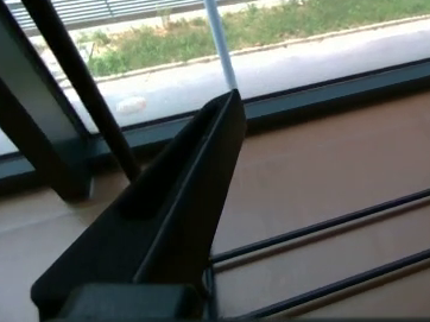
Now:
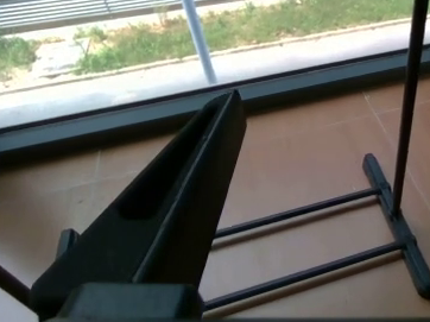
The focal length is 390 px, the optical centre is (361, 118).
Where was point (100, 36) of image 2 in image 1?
[103, 40]
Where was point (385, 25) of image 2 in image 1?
[387, 25]
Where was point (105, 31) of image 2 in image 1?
[108, 35]
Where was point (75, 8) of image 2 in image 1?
[77, 13]
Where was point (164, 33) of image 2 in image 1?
[167, 36]
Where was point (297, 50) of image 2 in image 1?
[302, 51]
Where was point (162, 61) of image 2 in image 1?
[166, 64]
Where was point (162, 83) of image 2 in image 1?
[165, 87]
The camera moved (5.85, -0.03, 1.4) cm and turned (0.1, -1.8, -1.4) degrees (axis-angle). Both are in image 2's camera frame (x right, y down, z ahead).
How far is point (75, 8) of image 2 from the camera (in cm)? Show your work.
Match in image 1: (77, 13)
Lens distortion: too large to triangulate
Depth ~ 106.3 cm
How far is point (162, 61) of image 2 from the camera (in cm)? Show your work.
Match in image 1: (166, 64)
Lens distortion: small
With the camera's turn undone = (166, 64) rotated by (-0.1, 1.8, 1.4) degrees = (182, 61)
Disparity in x = 182 - 162 = 20 px
Pixels from centre = 182 - 361 = -179 px
Depth = (focal length * move right - pixels from centre * move ahead) / disparity = (390 * 5.85 - (-179) * 1.4) / 20 = (2281.5 - (-250.6)) / 20 = 2532.1 / 20 = 126.6 cm
